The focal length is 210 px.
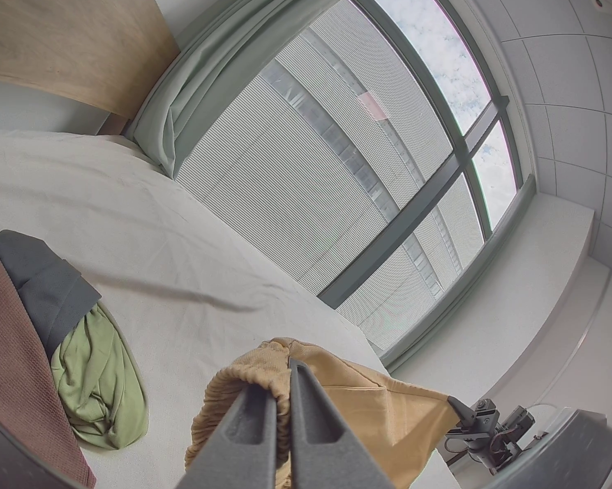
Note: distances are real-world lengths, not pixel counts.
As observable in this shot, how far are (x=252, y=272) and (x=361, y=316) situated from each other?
3.887 feet

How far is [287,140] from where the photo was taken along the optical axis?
1090mm

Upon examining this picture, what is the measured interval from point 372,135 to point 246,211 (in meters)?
0.90

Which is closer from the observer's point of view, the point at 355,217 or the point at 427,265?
the point at 355,217

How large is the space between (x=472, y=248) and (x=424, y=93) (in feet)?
4.80

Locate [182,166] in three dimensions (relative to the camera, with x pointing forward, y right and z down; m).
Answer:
(0.947, -0.625, -0.413)

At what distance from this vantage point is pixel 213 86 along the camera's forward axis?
2.407 feet

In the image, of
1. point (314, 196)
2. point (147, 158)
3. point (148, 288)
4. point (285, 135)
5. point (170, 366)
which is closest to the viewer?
point (170, 366)

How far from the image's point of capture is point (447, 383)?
1.50 m

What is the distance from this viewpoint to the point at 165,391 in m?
0.19

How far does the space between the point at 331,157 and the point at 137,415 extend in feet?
4.30

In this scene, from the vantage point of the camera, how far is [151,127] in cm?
66.9

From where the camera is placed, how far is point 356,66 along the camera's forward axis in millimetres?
1042

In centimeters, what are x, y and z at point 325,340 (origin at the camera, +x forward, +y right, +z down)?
(80.7, 8.3, 38.2)

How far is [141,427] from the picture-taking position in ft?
0.41

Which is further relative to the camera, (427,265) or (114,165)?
(427,265)

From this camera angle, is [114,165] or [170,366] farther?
[114,165]

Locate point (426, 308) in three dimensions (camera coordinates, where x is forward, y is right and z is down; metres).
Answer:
(1.884, 1.175, 0.605)

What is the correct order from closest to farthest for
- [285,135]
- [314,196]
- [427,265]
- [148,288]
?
1. [148,288]
2. [285,135]
3. [314,196]
4. [427,265]

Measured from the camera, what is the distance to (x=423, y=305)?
6.053 ft

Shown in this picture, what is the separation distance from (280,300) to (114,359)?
0.65 m

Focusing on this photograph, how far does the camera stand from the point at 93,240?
247mm

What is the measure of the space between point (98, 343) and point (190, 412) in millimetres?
143
